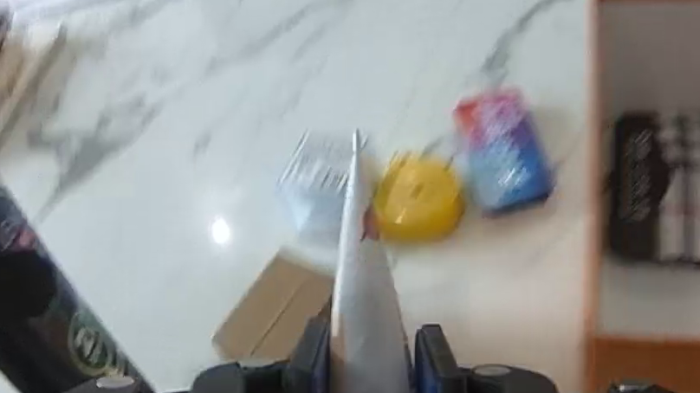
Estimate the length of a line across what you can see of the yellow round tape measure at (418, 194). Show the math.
Actual size ≈ 5.7 cm
Endpoints: (418, 151), (418, 245)
Size in the image = 245 - 151 = 94 px
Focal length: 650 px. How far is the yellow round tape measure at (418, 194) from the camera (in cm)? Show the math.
Depth = focal length × actual size / size in the image = 650 × 5.7 / 94 = 39.4 cm
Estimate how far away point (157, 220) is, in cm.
44.5
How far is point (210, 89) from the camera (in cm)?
54.2
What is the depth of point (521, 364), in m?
0.30
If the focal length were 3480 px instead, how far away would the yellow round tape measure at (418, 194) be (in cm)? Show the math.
Depth = focal length × actual size / size in the image = 3480 × 5.7 / 94 = 211.0 cm
